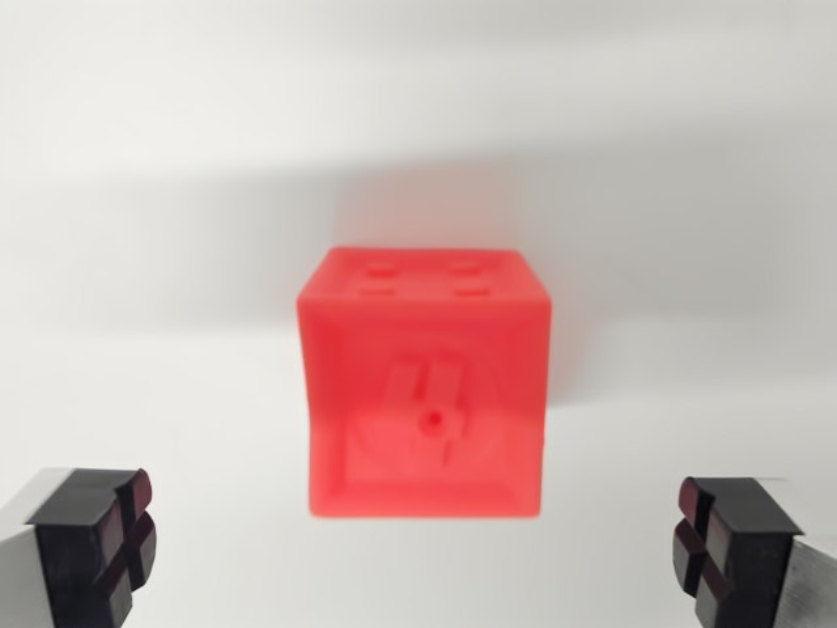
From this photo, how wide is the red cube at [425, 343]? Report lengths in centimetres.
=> Approximately 5.1 cm.
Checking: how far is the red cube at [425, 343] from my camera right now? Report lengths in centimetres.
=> It's 14.0 cm away.
